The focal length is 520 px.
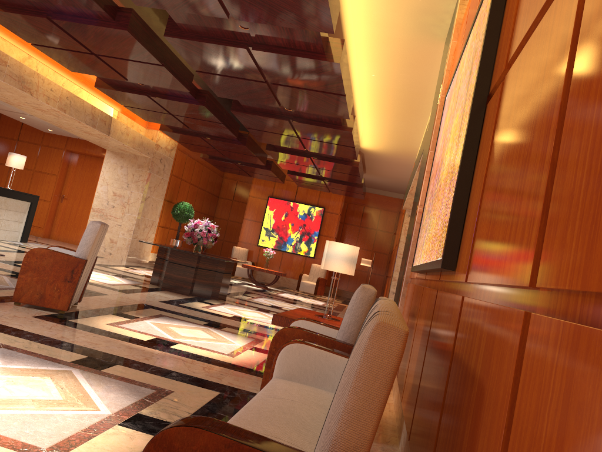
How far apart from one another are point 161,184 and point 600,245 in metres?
14.4

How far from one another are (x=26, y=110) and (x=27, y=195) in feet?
7.94

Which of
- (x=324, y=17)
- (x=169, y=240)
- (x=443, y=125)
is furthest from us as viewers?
(x=169, y=240)

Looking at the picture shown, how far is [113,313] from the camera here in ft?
19.1

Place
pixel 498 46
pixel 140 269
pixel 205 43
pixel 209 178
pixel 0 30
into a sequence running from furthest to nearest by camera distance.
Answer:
pixel 209 178
pixel 140 269
pixel 0 30
pixel 205 43
pixel 498 46

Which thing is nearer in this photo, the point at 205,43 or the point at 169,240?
the point at 205,43

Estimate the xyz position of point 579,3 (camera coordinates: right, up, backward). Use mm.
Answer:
(604, 437, -1128)

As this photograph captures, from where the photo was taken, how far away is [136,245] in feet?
45.0

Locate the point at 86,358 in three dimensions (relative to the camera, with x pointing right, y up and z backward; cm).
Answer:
(-157, -112, -381)

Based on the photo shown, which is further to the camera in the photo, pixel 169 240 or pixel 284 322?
pixel 169 240

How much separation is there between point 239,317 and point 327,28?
4.44m

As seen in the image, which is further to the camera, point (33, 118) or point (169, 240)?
point (169, 240)

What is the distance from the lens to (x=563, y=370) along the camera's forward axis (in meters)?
0.80

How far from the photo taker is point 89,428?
2.58 metres

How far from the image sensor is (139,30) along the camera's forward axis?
21.7 ft

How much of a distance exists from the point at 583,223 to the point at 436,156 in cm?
314

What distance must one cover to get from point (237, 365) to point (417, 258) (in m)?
1.98

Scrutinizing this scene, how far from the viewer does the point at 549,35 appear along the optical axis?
52.3 inches

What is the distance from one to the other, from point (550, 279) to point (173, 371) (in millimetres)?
3544

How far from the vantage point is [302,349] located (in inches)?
115

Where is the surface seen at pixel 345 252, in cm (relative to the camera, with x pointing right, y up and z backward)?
(42, -45, -494)

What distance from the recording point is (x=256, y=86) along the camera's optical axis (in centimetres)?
740

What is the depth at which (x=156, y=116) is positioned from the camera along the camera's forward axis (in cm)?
1088
